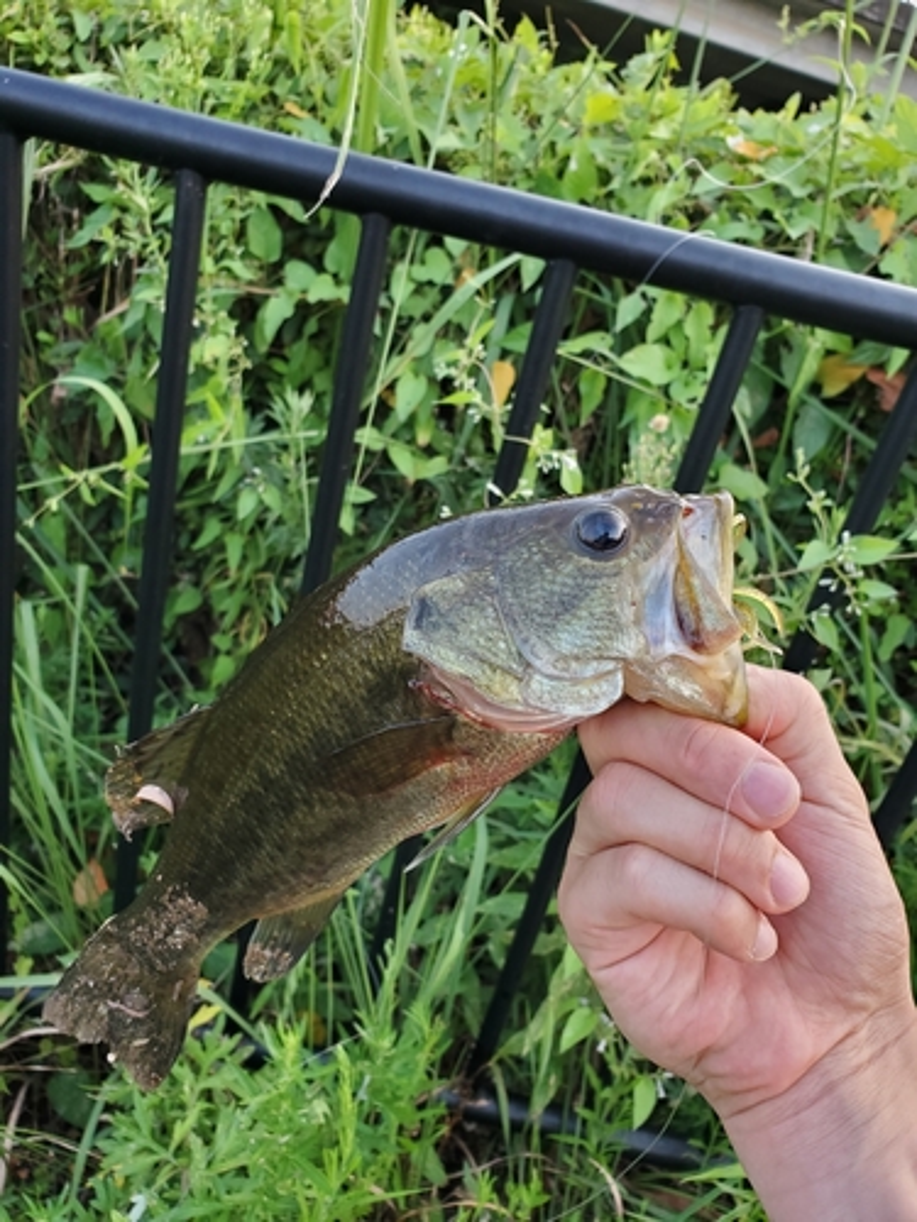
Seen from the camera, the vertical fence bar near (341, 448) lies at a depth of 98 centimeters.
